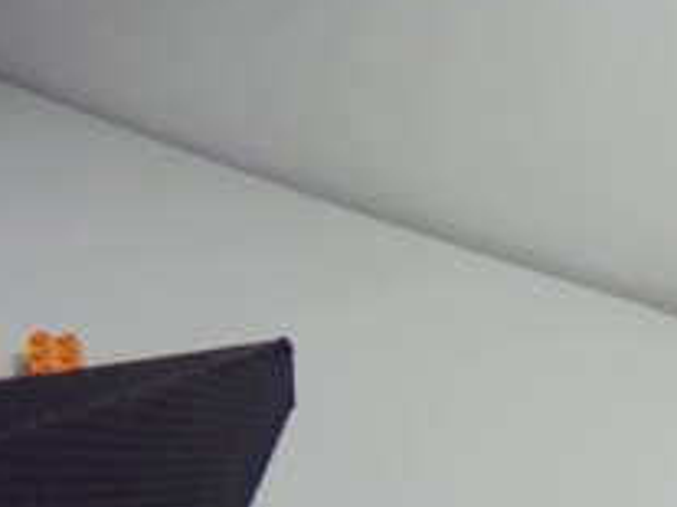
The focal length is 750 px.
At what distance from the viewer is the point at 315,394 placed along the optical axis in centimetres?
45.8

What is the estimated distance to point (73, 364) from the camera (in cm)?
38.3

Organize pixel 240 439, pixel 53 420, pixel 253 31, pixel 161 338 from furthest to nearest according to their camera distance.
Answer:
1. pixel 253 31
2. pixel 161 338
3. pixel 240 439
4. pixel 53 420

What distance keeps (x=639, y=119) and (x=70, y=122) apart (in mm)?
640

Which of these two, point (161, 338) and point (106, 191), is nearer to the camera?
point (161, 338)

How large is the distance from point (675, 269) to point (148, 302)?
1.802 feet

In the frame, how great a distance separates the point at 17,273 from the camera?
0.49 meters

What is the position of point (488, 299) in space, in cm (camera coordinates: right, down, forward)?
(13.6, 4.2, 67.0)

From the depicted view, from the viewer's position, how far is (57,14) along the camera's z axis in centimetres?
88.1

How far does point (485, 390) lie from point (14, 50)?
769mm

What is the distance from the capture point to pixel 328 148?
82.2cm

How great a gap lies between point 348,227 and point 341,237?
4.2cm

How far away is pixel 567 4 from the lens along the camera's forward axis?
698 mm

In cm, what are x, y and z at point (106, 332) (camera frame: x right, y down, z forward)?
(-15.0, 5.1, 45.9)

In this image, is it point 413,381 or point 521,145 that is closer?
point 413,381

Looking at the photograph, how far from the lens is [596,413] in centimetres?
50.5

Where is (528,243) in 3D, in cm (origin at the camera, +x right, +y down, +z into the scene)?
(20.4, -1.0, 78.8)

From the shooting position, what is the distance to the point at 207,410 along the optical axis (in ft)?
0.30

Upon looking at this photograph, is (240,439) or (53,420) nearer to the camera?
(53,420)

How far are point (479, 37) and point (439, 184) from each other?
16.4 centimetres

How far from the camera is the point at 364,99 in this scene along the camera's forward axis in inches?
31.20

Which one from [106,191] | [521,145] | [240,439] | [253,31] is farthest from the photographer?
[253,31]

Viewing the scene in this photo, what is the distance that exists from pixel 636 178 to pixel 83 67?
676 mm
